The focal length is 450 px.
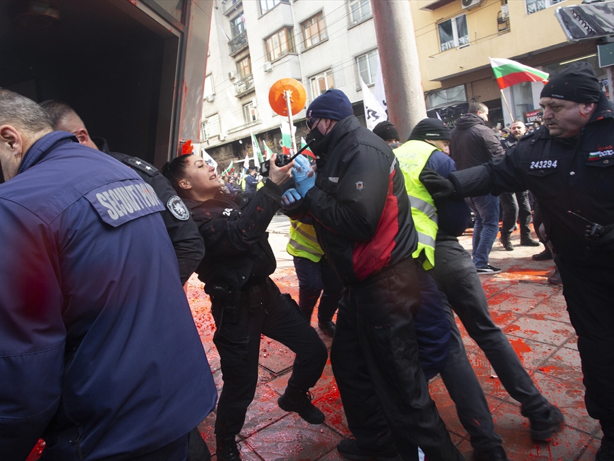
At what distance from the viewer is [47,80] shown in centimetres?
395

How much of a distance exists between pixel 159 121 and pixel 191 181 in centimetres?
128

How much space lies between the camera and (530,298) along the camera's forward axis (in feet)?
15.7

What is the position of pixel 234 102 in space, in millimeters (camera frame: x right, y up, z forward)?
(-5249, 9205, 31760)

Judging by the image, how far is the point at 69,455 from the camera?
1197mm

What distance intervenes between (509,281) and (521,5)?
15.2m

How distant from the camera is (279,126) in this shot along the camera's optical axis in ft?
85.2

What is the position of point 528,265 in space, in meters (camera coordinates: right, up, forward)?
(2.83, -0.45, 5.97)

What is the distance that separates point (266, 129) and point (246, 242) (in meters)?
26.1

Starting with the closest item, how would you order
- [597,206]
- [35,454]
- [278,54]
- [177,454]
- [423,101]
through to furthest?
1. [177,454]
2. [597,206]
3. [35,454]
4. [423,101]
5. [278,54]

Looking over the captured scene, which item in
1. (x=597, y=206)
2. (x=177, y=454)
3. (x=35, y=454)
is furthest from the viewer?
(x=35, y=454)

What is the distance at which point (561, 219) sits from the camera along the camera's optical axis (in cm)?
235

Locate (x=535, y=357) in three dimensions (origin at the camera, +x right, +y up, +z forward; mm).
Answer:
(1725, -962, 3523)

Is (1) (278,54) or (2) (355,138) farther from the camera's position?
(1) (278,54)

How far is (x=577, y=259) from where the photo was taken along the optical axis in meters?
2.33

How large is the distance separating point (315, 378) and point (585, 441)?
149cm

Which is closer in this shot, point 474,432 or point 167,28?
point 474,432

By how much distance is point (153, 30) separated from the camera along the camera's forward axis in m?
3.26

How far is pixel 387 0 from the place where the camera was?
4918 millimetres

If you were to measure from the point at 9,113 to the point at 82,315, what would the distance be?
0.72 metres

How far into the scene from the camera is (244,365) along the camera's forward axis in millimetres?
2397

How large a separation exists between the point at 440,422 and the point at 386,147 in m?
1.37

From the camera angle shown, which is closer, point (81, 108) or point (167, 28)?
point (167, 28)
